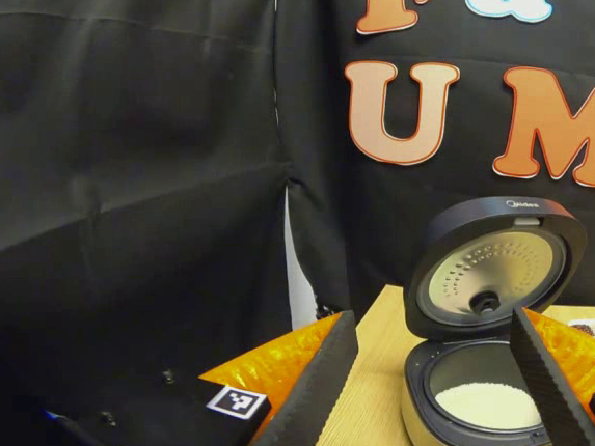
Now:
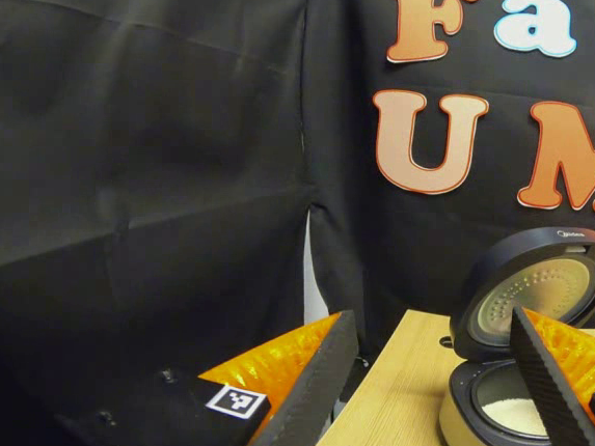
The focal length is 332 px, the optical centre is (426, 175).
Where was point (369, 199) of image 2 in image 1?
[346, 173]
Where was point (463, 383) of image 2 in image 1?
[419, 364]
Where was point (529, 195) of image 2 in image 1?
[504, 164]
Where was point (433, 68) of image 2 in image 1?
[404, 38]
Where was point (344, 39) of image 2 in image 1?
[315, 15]
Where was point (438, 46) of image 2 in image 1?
[408, 15]
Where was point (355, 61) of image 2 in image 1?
[327, 35]
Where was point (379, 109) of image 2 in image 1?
[351, 81]
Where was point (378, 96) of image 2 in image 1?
[349, 68]
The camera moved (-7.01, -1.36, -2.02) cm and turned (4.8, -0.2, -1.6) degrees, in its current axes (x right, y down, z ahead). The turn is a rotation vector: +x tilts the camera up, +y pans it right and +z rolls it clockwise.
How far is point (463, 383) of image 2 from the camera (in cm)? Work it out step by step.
Same point in image 1: (419, 364)
Lens distortion: too large to triangulate
Depth by eye ≈ 38.6 cm
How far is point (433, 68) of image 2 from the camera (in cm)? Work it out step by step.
Same point in image 1: (404, 38)
Lens distortion: too large to triangulate
Depth by eye ≈ 90.0 cm
